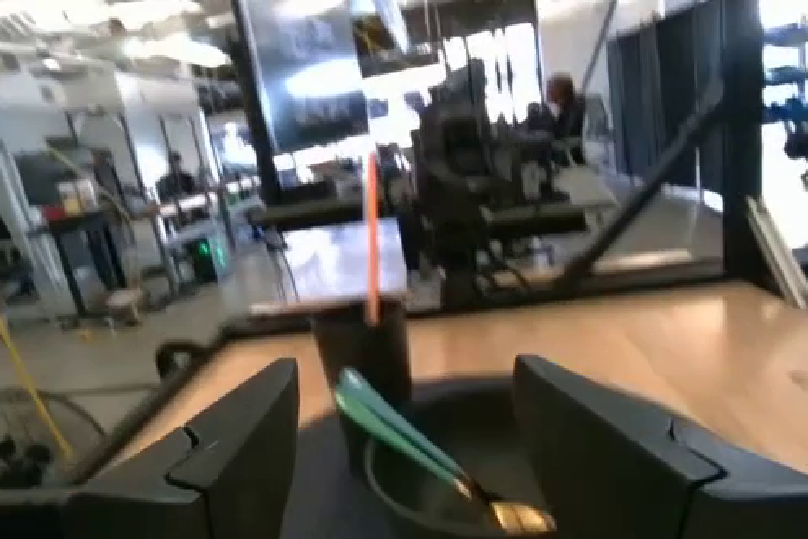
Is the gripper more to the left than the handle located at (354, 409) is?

no

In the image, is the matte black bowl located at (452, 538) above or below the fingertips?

below

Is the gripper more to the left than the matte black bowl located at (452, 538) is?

yes

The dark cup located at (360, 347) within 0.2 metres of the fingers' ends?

no

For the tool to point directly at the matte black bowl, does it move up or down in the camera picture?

down

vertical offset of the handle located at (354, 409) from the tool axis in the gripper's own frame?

0.143 metres down

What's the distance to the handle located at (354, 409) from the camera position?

0.349 metres

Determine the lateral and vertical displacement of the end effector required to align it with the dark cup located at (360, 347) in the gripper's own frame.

0.005 metres left, then 0.143 metres down

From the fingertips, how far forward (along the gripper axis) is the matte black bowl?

0.101 metres

